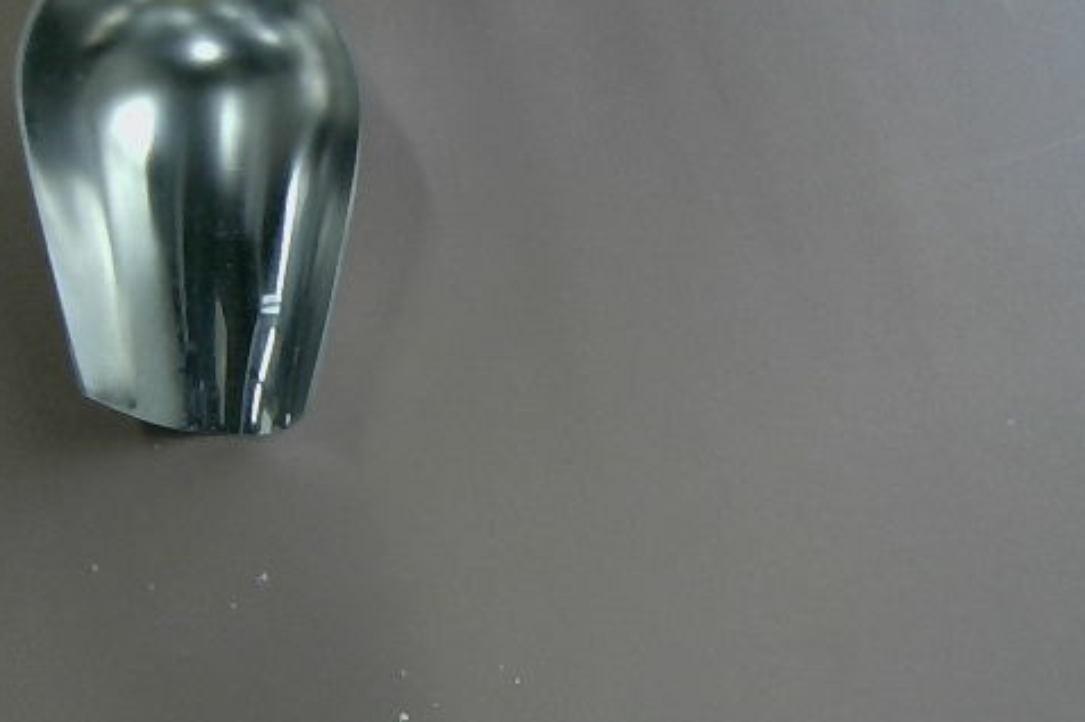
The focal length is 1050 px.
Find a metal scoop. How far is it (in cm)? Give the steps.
Pixel: (187, 80)
Opposite edges: (23, 131), (357, 131)
Apparent size = 357 − 23 = 334 px
Real size ≈ 9.2 cm
Distance from the camera = focal length × real size / apparent size = 1050 × 9.2 / 334 = 28.9 cm
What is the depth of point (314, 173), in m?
0.313
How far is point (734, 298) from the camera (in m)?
0.346
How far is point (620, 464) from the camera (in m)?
0.345
